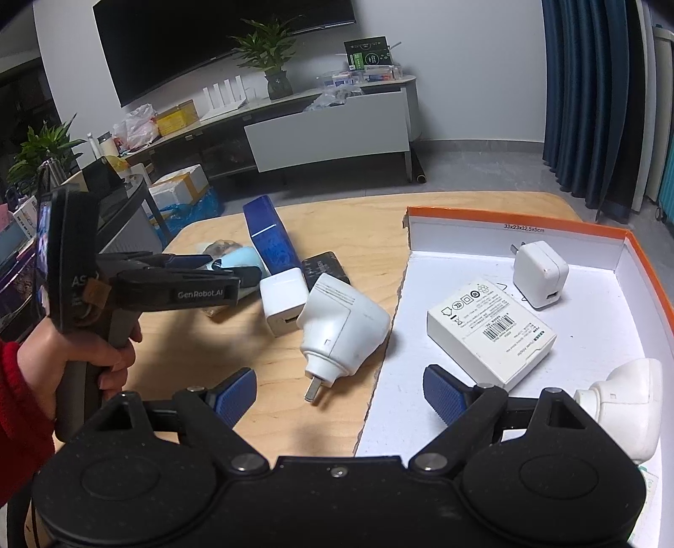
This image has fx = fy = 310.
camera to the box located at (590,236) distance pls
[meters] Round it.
Roughly 0.22 m
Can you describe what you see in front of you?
I see a wooden table with white plug-like devices, small boxes and a shallow white tray with an orange rim, while a hand in a red sleeve holds a black gripper on the left and a TV hangs on the wall behind.
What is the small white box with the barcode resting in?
The white tray with the orange rim
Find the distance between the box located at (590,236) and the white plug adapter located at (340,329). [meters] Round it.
Roughly 0.24 m
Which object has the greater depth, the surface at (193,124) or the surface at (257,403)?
The surface at (193,124)
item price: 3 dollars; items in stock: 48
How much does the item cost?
3 dollars
